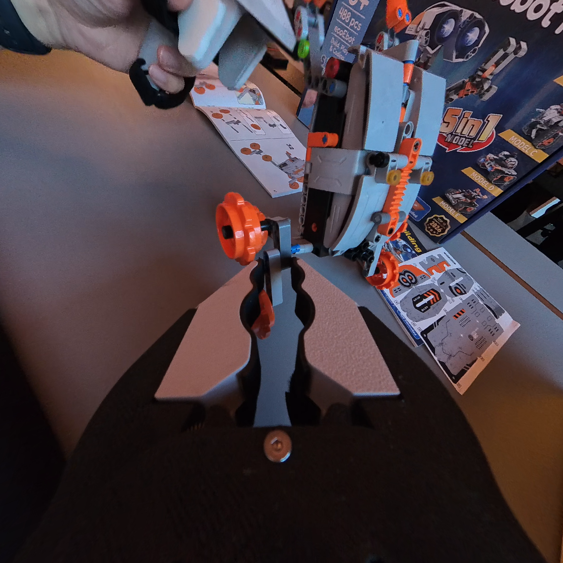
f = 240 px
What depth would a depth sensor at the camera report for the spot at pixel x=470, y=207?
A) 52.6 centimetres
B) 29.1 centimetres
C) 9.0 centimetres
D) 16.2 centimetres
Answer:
B
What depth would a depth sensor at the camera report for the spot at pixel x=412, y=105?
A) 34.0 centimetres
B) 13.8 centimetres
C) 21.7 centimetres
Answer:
B
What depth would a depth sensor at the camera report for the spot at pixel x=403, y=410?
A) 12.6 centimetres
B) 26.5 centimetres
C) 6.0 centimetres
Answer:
C
